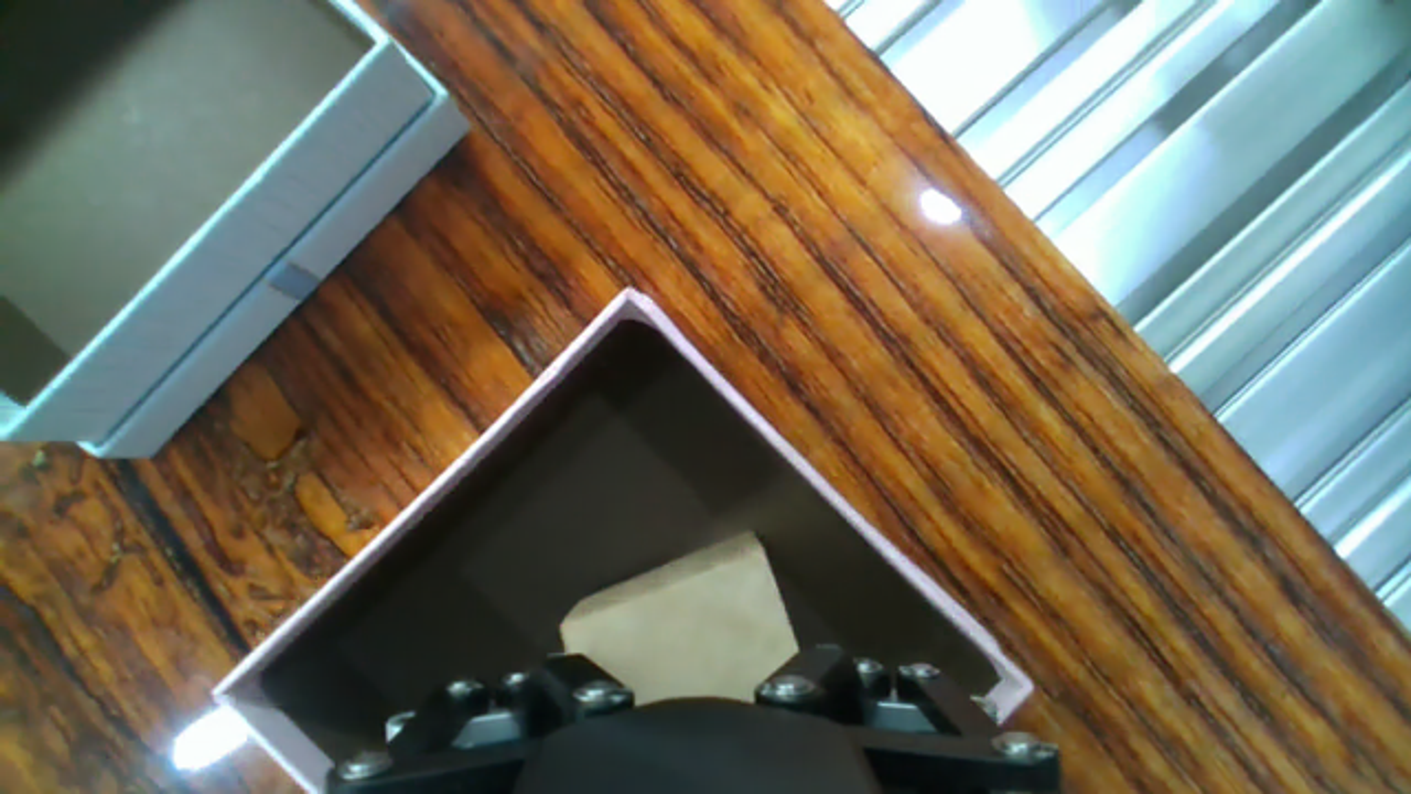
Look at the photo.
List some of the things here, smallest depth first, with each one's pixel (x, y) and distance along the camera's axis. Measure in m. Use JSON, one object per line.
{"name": "beige wooden block", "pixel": [713, 620], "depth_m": 0.258}
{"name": "light blue box", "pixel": [325, 186], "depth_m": 0.292}
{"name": "pink open box", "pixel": [629, 453], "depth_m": 0.326}

